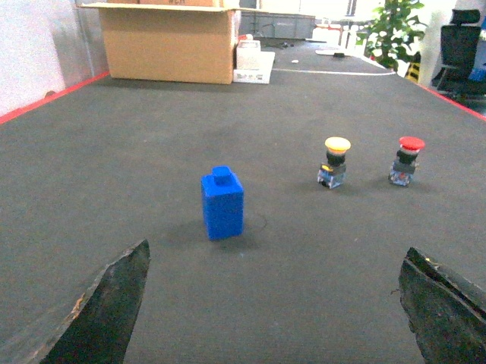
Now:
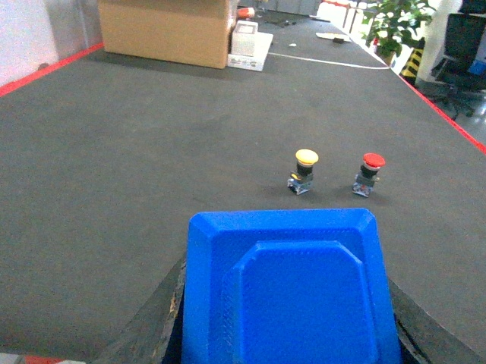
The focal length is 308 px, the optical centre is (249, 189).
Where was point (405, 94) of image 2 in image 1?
[419, 93]
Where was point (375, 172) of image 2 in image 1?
[414, 157]
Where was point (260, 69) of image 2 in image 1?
[267, 82]
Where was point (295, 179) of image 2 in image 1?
[326, 171]
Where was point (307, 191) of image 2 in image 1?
[341, 184]
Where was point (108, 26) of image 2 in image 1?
[113, 52]
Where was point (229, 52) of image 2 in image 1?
[235, 68]
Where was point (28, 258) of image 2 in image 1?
[31, 273]
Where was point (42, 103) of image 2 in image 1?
[48, 124]
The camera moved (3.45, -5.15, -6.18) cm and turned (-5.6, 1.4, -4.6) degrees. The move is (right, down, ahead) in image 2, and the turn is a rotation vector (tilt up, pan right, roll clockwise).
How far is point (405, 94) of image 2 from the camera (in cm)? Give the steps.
Same point in image 1: (419, 93)
Lens distortion: small
Corrected for the turn = (419, 93) rotated by (5.6, -1.4, 4.6) degrees = (423, 75)
Disparity in y = 75 − 94 = -19 px
Pixels from centre = 75 − 189 = -114 px
Depth = (focal length × move down − pixels from centre × move ahead) / disparity = (308 × (-5.15) − (-114) × (-6.18)) / (-19) = (-1586.2 − 704.52) / (-19) = -2290.72 / (-19) = 120.6 cm
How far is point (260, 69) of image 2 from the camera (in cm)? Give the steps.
Same point in image 1: (267, 82)
Lens distortion: small
Corrected for the turn = (267, 82) rotated by (5.6, -1.4, 4.6) degrees = (270, 49)
Disparity in y = 49 − 69 = -20 px
Pixels from centre = 49 − 189 = -140 px
Depth = (focal length × move down − pixels from centre × move ahead) / disparity = (308 × (-5.15) − (-140) × (-6.18)) / (-20) = (-1586.2 − 865.2) / (-20) = -2451.4 / (-20) = 122.6 cm
